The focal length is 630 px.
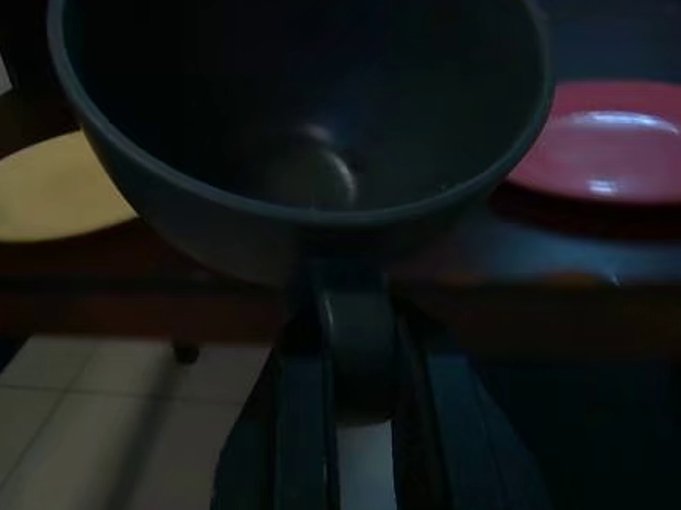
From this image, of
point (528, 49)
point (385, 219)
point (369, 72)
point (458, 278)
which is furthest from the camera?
point (458, 278)

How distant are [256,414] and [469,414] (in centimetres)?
2.7

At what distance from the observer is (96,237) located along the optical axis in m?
0.484

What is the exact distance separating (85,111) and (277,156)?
0.077 meters

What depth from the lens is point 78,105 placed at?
93mm

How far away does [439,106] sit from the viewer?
0.489 ft

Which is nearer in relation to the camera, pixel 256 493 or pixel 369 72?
pixel 256 493

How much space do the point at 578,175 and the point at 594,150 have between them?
4.6 cm

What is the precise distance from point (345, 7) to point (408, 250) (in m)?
0.074

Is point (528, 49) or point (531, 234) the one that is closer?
point (528, 49)

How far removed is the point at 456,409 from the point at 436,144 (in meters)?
0.085

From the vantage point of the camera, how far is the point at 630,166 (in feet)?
1.517

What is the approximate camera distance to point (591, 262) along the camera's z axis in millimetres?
394

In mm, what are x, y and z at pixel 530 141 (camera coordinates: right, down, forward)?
(32, -19, 109)

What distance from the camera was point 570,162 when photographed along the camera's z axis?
47.9 cm

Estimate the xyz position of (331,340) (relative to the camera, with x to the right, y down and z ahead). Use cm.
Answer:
(-0.1, 1.2, 9.2)

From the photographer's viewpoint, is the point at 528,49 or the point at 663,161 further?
the point at 663,161

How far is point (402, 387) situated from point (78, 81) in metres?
0.070

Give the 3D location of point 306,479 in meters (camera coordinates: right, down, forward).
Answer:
(-0.004, 0.025, 0.069)

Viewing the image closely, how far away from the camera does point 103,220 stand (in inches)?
19.03

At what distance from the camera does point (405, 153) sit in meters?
0.159

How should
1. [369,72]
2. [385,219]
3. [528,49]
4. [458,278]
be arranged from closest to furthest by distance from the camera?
[385,219] < [528,49] < [369,72] < [458,278]

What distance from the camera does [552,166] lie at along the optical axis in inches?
18.79
